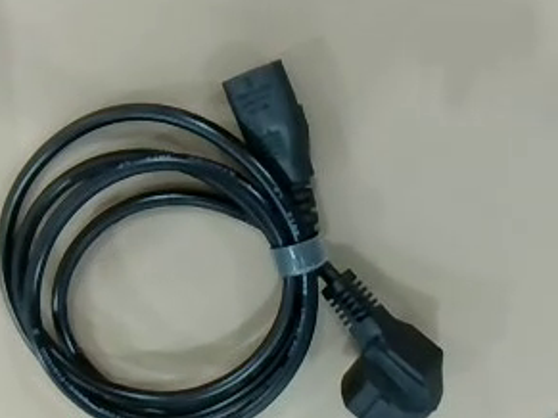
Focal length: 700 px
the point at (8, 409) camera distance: 11.4 inches
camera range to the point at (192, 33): 10.0 inches
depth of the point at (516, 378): 11.5 inches
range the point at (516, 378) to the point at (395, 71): 5.7 inches
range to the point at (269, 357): 10.3 inches
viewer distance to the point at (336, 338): 11.2 inches
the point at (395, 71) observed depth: 10.2 inches
